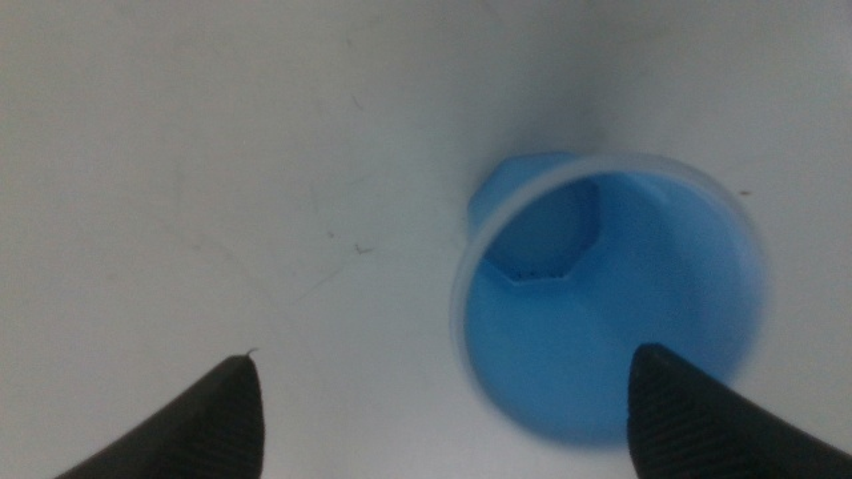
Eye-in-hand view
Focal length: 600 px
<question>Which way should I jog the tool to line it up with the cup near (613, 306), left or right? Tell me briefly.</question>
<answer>Relative to the gripper, the cup near (613, 306) is on the right.</answer>
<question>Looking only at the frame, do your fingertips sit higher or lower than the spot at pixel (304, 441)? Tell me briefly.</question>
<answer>In the frame, the fingertips appear higher than the spot at pixel (304, 441).</answer>
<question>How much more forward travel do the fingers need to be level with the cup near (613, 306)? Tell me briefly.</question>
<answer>Along the gripper's pointing direction, the cup near (613, 306) lies ahead of the fingertips by 3.1in.</answer>
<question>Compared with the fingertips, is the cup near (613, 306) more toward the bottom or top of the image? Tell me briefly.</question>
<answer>The cup near (613, 306) is closer to the top edge than the fingertips.</answer>
